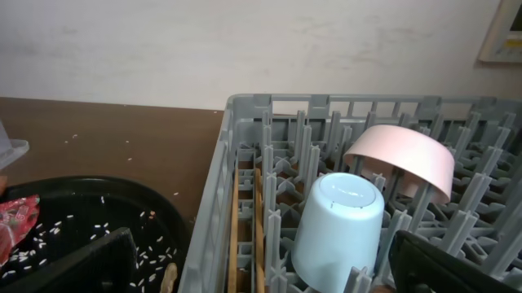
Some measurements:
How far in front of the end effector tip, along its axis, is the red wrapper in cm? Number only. 19.1
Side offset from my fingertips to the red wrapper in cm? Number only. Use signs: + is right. -29.9
